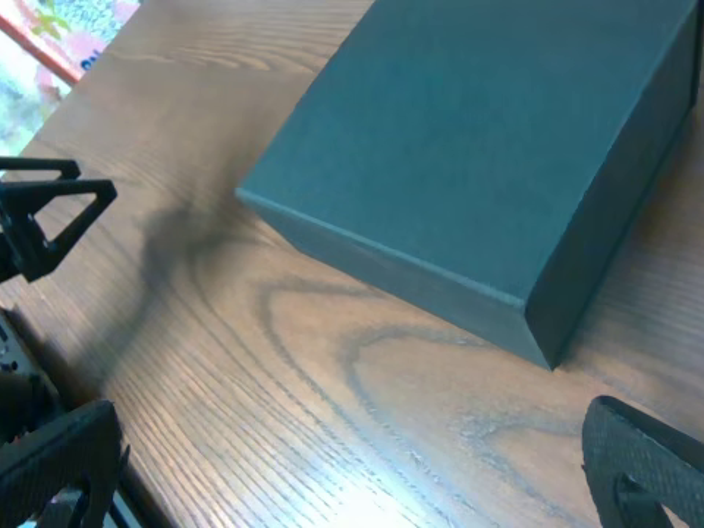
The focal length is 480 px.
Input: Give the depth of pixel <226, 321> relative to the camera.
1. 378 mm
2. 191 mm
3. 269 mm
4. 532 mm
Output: 1
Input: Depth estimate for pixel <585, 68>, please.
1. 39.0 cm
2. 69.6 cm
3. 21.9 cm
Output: 3
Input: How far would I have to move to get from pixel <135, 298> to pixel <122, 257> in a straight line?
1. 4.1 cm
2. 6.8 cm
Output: 2
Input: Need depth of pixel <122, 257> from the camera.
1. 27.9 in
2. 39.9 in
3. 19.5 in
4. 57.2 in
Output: 3
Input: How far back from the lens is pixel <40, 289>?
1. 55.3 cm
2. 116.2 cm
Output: 1
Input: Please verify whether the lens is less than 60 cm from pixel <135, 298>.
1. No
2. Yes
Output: 2
